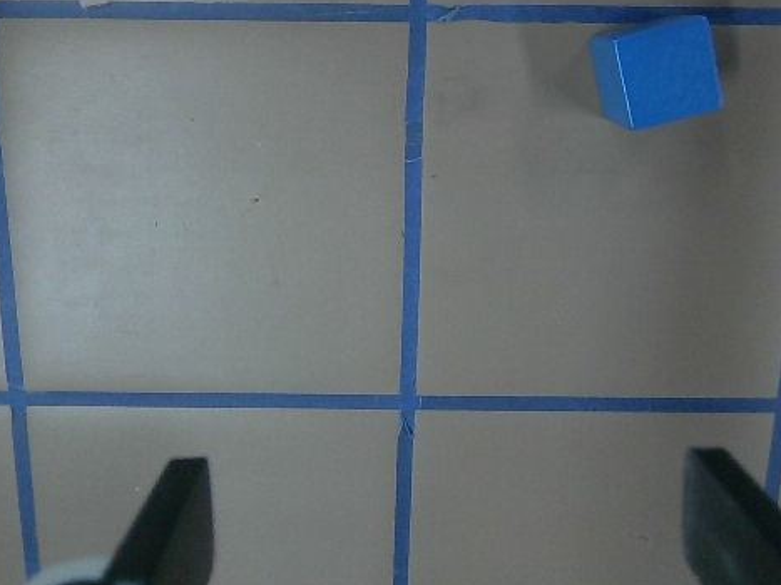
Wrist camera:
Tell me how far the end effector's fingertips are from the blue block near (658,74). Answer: 0.294 m
